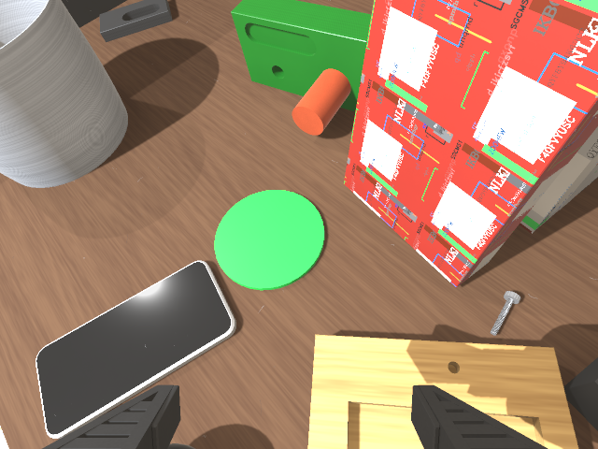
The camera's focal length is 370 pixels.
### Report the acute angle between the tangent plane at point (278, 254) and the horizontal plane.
0 deg

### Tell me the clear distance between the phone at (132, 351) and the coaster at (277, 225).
0.8 centimeters

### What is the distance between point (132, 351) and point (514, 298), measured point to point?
26.6 centimeters

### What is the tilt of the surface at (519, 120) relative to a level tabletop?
78 deg

